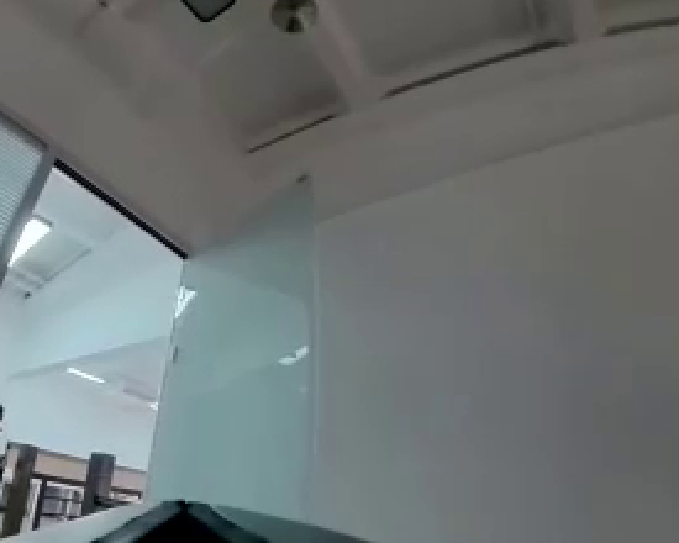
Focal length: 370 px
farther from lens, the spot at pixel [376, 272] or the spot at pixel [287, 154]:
spot at pixel [287, 154]
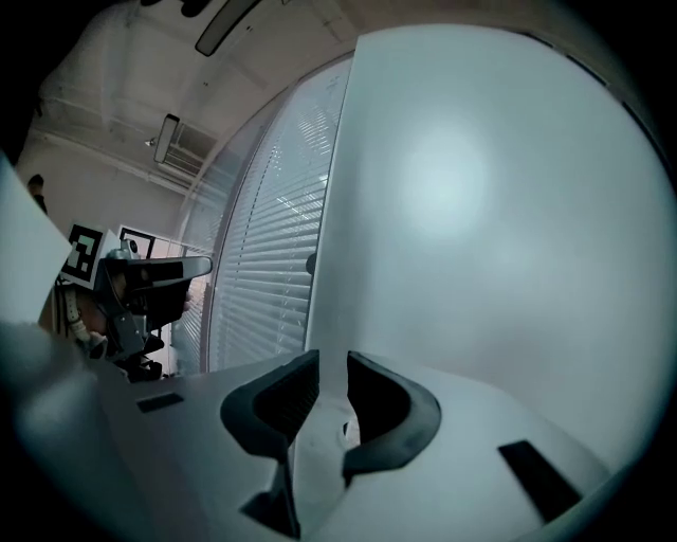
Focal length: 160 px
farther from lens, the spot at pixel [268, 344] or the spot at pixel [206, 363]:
spot at pixel [206, 363]
